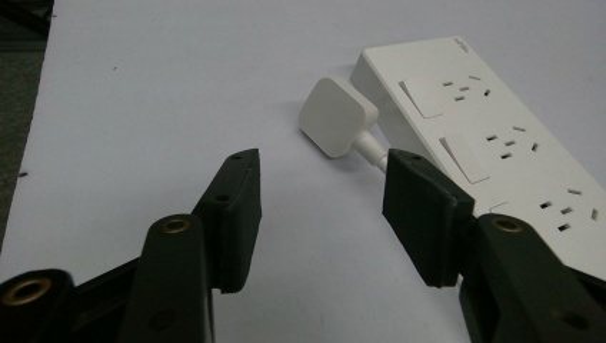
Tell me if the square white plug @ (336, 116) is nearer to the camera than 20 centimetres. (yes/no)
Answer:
Yes
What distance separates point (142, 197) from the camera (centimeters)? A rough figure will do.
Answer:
15
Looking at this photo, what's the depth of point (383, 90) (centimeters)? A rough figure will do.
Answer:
19
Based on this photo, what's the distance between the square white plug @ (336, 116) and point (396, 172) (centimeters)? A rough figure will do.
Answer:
8
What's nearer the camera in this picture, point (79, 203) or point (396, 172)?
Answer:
point (396, 172)
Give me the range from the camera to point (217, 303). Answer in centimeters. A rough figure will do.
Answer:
14
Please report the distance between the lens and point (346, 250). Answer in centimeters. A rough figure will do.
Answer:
16
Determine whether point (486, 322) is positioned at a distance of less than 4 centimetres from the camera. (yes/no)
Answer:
No
